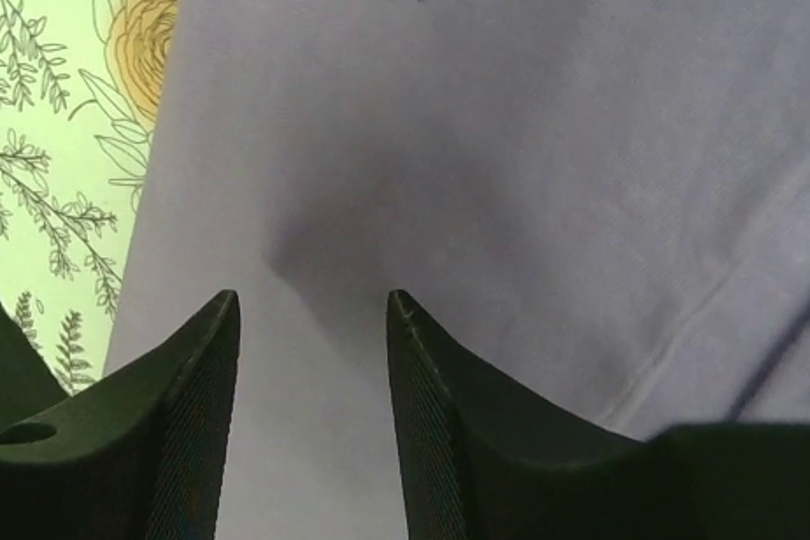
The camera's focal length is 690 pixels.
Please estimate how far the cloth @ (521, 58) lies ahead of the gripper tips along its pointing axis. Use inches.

About 1.0 in, forward only.

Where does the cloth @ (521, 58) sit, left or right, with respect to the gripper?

For the cloth @ (521, 58), it's right.

